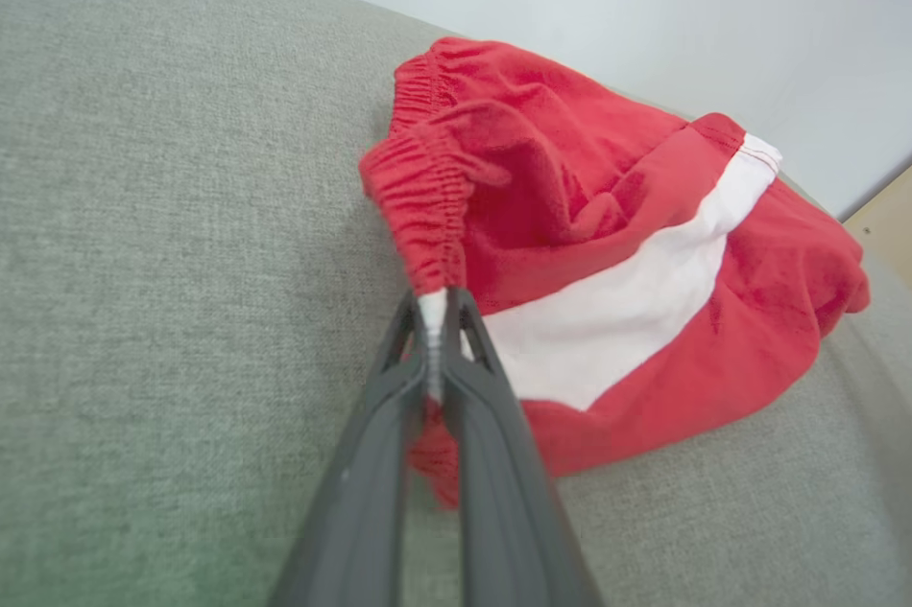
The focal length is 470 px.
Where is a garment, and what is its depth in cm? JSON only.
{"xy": [663, 280], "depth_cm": 16.8}
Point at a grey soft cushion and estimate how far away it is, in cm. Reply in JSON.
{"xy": [108, 282], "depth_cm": 11.0}
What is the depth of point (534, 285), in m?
0.144
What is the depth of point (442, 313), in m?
0.093
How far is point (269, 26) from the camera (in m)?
0.221
